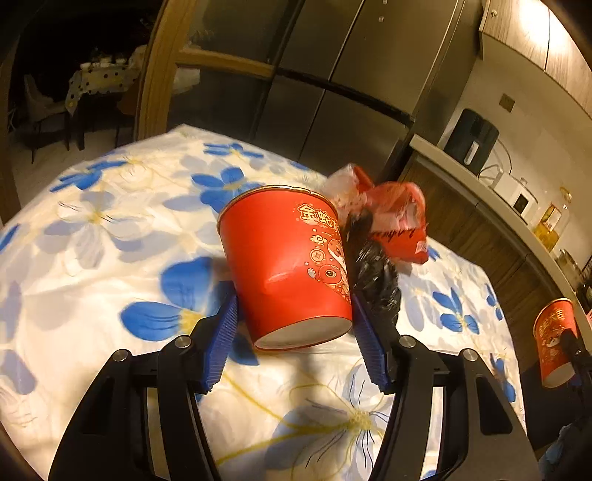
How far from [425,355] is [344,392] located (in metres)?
0.085

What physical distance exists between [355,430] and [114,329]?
0.516ft

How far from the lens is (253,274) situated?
0.105 meters

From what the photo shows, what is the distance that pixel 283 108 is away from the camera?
932 millimetres

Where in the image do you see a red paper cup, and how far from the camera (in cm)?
[281,259], 10.5 cm

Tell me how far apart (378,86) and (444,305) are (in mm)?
737

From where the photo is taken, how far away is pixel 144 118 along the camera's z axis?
0.687 m

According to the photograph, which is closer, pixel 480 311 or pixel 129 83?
pixel 480 311

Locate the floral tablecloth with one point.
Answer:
(93, 241)

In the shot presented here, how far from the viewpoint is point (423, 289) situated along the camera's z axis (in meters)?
0.240

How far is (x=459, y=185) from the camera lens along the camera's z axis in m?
0.650

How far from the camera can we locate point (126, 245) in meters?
0.140

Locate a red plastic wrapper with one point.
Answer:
[392,222]

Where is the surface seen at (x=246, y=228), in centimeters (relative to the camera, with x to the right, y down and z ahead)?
(-2.5, -0.7, 11.7)

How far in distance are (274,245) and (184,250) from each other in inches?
3.65

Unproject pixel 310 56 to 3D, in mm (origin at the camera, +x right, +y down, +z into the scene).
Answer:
(71, -795, 741)

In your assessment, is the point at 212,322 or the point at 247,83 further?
the point at 247,83

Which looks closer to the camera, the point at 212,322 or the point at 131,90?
the point at 212,322

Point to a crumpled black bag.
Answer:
[374, 278]

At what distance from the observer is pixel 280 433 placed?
0.092 metres

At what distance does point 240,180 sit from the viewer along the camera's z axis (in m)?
0.276
